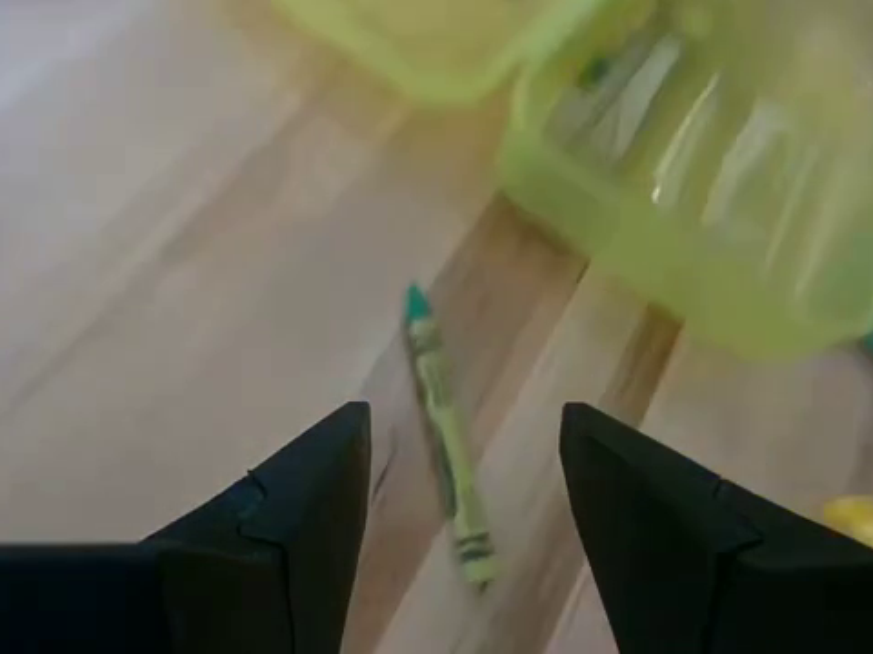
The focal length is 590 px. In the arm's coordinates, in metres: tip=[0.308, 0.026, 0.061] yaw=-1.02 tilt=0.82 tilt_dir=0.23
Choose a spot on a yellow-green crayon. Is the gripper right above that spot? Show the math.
Yellow-green crayon: pixel (462, 505)
Going straight down, the gripper lands at: (381, 490)
Gap right in the image ≈ 0.025 m
Gap up in the image ≈ -0.003 m
Image right, in the arm's axes = (cos(yaw), sin(yaw)) = (cos(-1.02), sin(-1.02)) = (0.523, -0.852)
Image up, in the arm's axes = (-sin(yaw), cos(yaw)) = (0.852, 0.523)
Move = gap right × image right + gap up × image up = 0.025 × (0.523, -0.852) + (-0.003) × (0.852, 0.523) = (0.011, -0.023) m
Goal = tip + move = (0.308, 0.026) + (0.011, -0.023) = (0.319, 0.003) m
Distance to move = √(0.011² + (-0.023)²) = 0.025 m
Lined up (within 0.02 m)? 0.025 ≥ 0.02, so no
